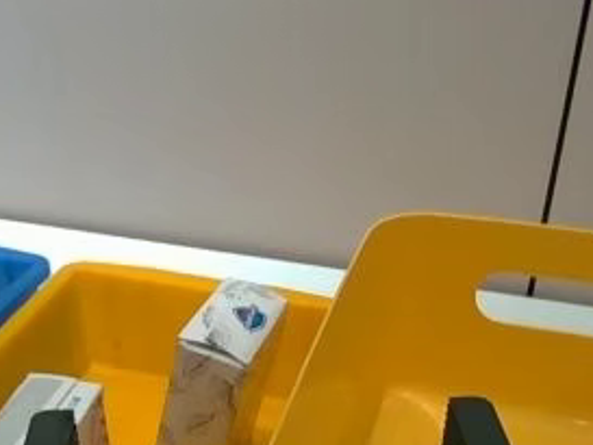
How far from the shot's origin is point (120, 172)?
2.148 ft

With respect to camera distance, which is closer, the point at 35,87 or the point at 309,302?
the point at 309,302

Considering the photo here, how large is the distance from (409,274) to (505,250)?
0.162ft

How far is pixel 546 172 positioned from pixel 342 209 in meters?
0.138

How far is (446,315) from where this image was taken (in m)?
0.466

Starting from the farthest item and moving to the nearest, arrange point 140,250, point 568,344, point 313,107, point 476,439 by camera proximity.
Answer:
point 140,250 → point 313,107 → point 568,344 → point 476,439

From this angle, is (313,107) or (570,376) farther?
(313,107)

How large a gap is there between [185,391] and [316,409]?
0.060 m

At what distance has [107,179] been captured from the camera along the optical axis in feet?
2.168

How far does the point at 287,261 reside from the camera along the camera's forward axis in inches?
25.64

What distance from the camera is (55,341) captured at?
0.479m

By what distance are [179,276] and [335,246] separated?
0.178 meters

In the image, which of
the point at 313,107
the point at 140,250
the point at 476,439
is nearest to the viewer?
the point at 476,439

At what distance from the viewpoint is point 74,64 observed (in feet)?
2.028

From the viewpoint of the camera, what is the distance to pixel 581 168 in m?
0.558

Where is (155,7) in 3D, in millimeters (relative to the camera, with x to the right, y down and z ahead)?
(-95, -141, 581)

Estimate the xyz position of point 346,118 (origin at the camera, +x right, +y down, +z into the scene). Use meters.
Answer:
(0.032, -0.067, 0.582)

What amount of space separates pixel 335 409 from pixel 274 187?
0.806 ft

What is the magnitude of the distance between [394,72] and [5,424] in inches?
13.66

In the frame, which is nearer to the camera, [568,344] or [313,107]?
[568,344]

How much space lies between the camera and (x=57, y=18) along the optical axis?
60.5 centimetres

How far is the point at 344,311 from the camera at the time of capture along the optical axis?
0.405 metres

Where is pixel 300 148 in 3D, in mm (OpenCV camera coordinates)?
(2, -49, 602)
